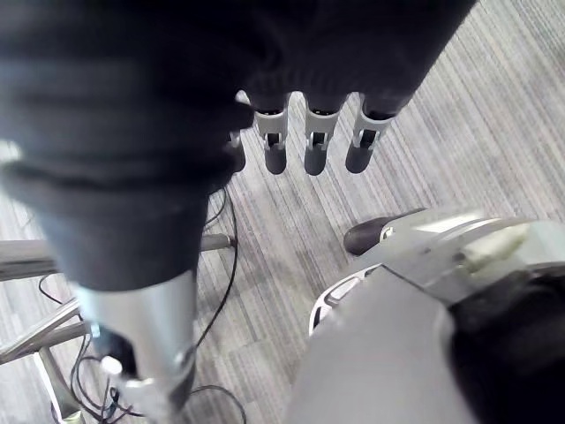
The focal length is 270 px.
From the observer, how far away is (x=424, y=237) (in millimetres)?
196

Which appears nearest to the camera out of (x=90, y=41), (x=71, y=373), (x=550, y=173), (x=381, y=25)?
(x=90, y=41)

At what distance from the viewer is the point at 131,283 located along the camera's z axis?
0.067 m

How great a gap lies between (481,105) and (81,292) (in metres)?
0.706

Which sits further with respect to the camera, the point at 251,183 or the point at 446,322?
the point at 251,183

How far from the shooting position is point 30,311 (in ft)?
2.644

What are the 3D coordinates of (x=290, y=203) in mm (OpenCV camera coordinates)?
(36, -44, 618)

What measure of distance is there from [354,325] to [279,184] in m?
0.510

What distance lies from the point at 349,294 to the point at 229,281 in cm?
50.8

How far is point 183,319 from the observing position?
0.274 feet

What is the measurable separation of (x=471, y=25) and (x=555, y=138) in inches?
11.03

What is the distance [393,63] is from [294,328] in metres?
0.598

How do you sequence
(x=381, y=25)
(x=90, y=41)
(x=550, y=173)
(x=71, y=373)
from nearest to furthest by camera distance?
(x=90, y=41), (x=381, y=25), (x=550, y=173), (x=71, y=373)

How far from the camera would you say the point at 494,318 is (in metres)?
0.103

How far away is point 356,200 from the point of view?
0.587m

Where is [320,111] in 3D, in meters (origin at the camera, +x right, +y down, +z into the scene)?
(0.022, -0.053, 0.129)

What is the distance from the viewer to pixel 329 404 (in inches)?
4.45

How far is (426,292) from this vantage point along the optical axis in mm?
129

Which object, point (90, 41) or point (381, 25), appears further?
point (381, 25)

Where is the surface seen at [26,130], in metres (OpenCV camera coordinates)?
(-0.043, -0.016, 0.046)

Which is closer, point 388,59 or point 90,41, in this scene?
point 90,41

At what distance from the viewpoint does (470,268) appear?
0.133m

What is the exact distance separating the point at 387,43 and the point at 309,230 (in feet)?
1.778
